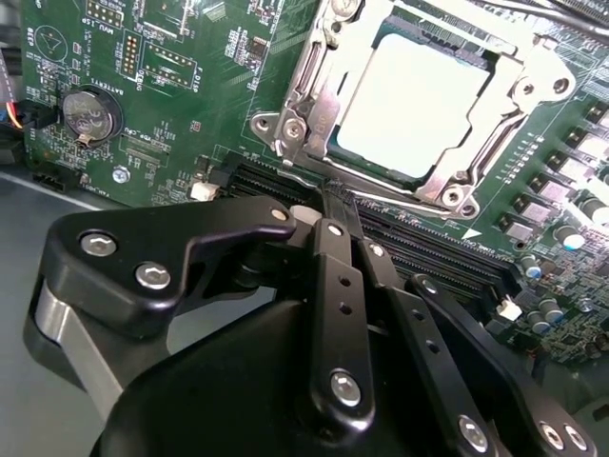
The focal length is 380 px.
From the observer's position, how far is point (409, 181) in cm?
15.4

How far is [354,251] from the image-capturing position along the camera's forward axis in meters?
0.125

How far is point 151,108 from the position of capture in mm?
151

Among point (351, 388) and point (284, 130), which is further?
point (284, 130)

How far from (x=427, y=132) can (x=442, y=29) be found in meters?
0.034

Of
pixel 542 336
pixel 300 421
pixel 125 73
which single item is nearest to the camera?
pixel 300 421

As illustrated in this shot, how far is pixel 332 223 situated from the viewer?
0.123 meters

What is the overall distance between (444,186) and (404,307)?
7.3 cm

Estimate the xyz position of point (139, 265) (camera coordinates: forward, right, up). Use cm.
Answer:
(7.5, -3.3, -0.8)

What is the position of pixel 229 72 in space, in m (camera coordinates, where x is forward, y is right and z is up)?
(0.141, -0.028, 0.057)

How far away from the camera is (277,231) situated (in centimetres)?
10.9

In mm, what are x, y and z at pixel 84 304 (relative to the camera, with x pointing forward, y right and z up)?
(71, -42, -15)

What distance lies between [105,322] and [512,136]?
0.144m

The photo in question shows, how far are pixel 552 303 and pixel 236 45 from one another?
0.185 m

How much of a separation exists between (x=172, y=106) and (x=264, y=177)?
0.046 m

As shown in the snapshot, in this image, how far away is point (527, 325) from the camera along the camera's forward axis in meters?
0.195

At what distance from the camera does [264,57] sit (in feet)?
0.449

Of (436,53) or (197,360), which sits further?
(436,53)

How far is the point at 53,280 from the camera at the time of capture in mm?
71

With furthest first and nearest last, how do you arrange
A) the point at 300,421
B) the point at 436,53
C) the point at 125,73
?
1. the point at 125,73
2. the point at 436,53
3. the point at 300,421

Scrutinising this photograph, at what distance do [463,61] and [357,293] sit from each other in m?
0.089

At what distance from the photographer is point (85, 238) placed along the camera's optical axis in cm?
7.5
